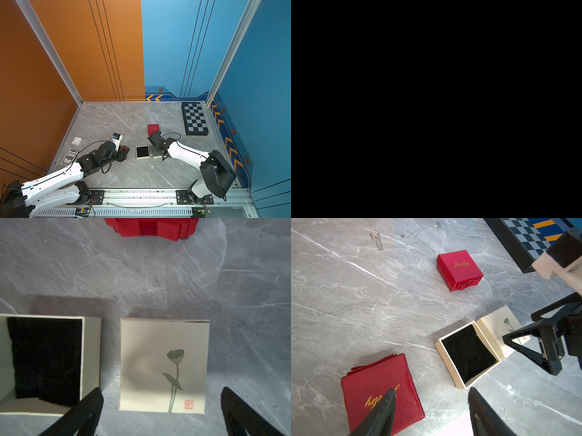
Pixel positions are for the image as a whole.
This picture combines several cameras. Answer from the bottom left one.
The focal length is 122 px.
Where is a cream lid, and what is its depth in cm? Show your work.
Position in the image: (151, 359)
Edges: (162, 412), (165, 319)
Apparent size = √((165 − 162)² + (412 − 319)²) = 93 px
True size ≈ 8.7 cm
Distance = focal length × true size / apparent size = 122 × 8.7 / 93 = 11.4 cm
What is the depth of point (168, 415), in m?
0.145
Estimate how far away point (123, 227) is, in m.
0.112
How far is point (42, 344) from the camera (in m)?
0.120
